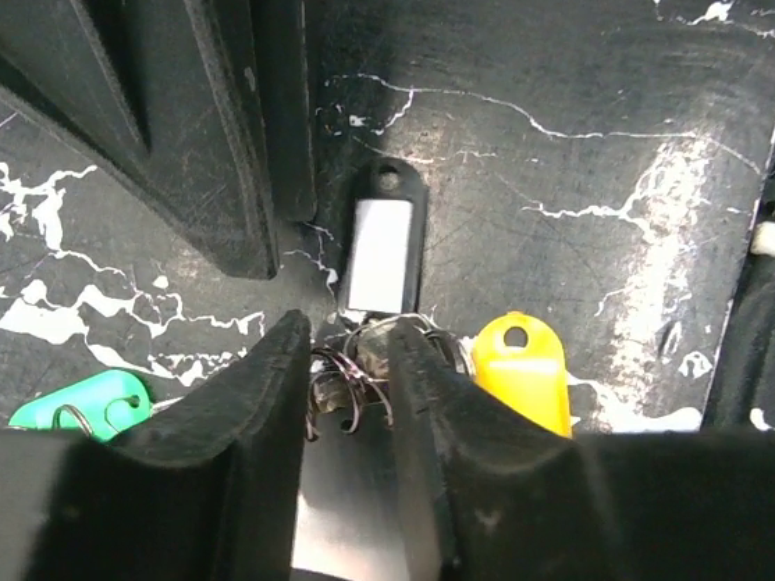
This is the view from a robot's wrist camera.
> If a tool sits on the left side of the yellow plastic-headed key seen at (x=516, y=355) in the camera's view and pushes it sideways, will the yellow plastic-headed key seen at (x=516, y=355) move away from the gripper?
Yes.
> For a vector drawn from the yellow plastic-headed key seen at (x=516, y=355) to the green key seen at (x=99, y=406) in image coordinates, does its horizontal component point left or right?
Left.
